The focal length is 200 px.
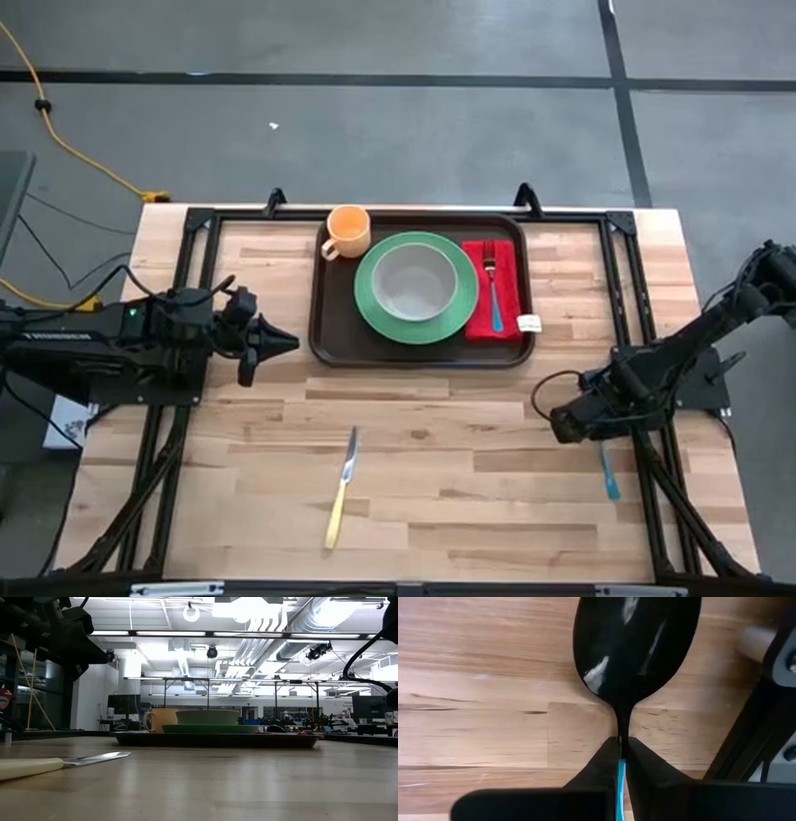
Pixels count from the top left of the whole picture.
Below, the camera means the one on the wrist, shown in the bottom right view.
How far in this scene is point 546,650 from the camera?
0.275ft

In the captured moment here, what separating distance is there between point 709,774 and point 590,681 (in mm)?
105

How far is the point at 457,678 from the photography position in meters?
0.086

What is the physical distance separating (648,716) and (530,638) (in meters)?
0.068

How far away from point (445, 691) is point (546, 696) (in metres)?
0.044

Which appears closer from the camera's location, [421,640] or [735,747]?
[421,640]

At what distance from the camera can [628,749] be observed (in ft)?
0.287

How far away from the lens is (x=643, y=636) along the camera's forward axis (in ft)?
0.263

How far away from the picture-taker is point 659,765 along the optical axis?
7.0cm

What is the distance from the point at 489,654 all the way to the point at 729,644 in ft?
0.341

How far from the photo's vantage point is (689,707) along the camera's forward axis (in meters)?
0.106

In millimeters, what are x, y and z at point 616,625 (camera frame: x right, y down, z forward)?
(6, -33, 78)

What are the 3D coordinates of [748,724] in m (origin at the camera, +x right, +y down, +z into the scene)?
(0.079, 0.008, 0.106)

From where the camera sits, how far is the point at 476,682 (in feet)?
0.288

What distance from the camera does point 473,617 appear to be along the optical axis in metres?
0.075

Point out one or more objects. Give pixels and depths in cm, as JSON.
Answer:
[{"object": "spoon", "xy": [637, 640], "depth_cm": 8.1}]

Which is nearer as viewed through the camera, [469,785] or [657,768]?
[657,768]

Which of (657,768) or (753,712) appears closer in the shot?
(657,768)
